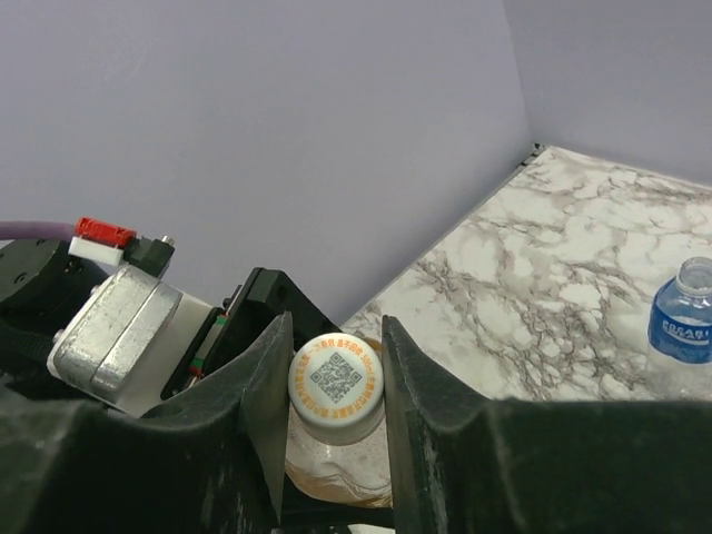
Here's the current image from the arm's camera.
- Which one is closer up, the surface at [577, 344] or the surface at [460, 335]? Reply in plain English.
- Looks like the surface at [577, 344].
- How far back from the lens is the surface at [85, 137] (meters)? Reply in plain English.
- The depth is 0.491 meters.
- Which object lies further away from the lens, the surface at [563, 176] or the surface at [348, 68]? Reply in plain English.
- The surface at [563, 176].
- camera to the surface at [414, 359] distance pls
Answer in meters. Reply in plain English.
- 0.102 meters or so.
